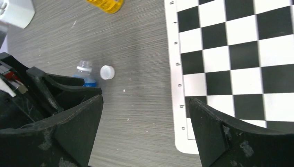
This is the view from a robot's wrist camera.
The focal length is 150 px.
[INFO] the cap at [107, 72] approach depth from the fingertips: 0.145 meters.
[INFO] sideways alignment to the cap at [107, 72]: 0.086 meters left.
